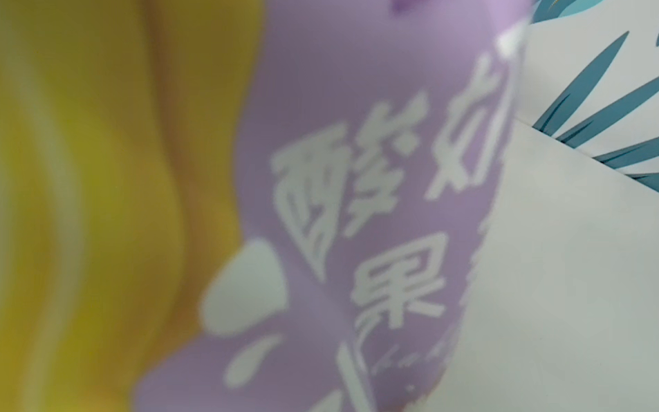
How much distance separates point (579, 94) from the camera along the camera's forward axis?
49.9 centimetres

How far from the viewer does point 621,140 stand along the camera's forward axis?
1.658 feet

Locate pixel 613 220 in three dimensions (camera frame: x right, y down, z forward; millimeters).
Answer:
(252, 14, 443)

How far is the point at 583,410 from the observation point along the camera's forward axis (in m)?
0.31

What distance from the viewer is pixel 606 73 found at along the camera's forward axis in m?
0.48

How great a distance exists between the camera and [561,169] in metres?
0.47

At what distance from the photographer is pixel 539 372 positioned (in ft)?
1.06

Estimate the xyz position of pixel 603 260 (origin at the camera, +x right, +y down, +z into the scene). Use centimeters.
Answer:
(22.4, 4.4, 40.7)

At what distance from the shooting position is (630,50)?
1.512ft

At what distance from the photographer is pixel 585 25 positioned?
18.34 inches

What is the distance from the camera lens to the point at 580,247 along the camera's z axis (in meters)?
0.41
